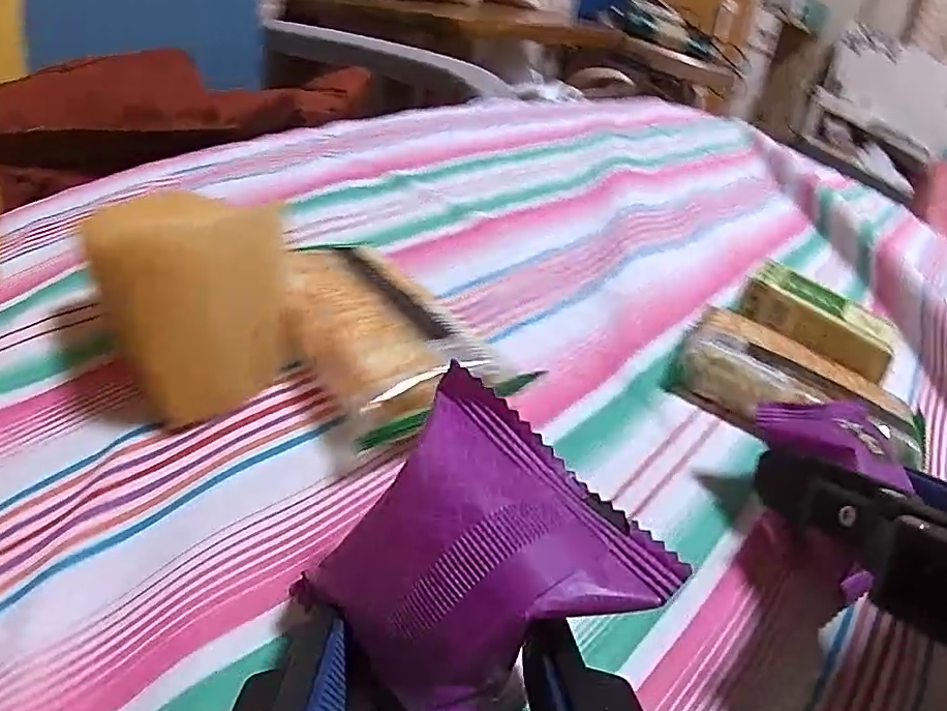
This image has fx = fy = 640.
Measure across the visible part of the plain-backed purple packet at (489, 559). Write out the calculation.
Physical size ≈ 4.7 cm
Edge pixels: (380, 682), (569, 471)
Apparent size = √((569 - 380)² + (682 - 471)²) = 283 px
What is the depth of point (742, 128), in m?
0.58
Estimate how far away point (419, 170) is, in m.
0.34
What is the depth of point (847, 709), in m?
0.12
